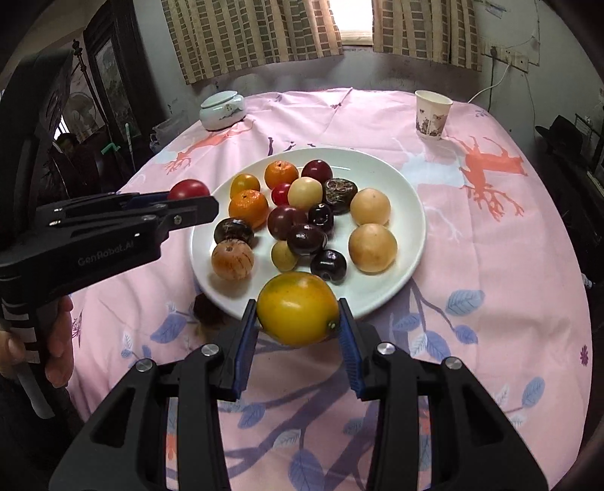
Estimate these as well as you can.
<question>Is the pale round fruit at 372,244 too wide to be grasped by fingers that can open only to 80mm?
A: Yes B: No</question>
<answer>B</answer>
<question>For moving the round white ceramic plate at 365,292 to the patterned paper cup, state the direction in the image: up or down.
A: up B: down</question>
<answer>A</answer>
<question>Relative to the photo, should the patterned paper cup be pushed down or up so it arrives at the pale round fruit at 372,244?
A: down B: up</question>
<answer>A</answer>
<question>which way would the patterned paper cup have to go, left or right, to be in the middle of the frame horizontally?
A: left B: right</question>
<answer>A</answer>
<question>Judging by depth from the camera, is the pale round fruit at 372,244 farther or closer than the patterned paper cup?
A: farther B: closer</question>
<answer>B</answer>
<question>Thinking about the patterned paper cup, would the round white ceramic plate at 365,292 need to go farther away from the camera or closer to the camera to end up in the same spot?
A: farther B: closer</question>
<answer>A</answer>
